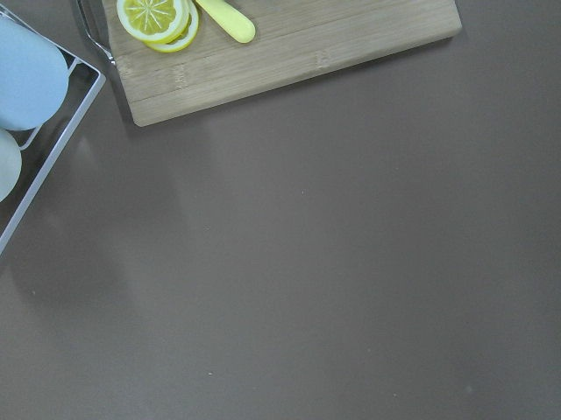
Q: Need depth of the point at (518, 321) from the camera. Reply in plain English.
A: It's 423 millimeters away.
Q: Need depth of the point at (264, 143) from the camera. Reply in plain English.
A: It's 402 millimeters away.
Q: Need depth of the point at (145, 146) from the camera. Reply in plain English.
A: It's 395 millimeters away.
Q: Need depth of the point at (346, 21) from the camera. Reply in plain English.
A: It's 389 millimeters away.
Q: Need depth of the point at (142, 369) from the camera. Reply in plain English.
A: It's 399 millimeters away.
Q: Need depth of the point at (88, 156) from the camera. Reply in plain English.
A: It's 392 millimeters away.
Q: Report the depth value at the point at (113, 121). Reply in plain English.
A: About 392 millimeters from the camera.
